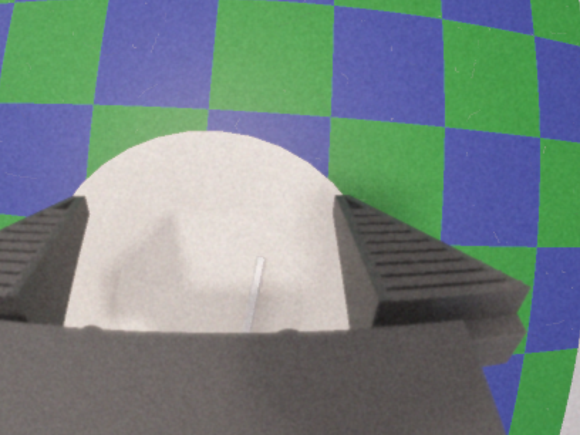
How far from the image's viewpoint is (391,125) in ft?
0.728

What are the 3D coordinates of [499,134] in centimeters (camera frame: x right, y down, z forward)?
(11.1, -4.2, 22.6)

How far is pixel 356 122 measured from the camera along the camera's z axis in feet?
0.724

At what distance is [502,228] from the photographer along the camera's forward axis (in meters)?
0.227

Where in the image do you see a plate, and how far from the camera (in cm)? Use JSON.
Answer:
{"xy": [208, 239], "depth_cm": 21.3}

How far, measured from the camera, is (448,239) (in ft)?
0.738

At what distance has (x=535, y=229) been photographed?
0.228 metres

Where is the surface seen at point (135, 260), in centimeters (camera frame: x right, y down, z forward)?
(-7.2, 2.1, 21.1)

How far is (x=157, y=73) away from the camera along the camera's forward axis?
0.702 feet

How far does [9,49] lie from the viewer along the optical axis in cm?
20.8

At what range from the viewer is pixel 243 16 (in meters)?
0.216

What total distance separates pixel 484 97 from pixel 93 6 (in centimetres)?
21.1
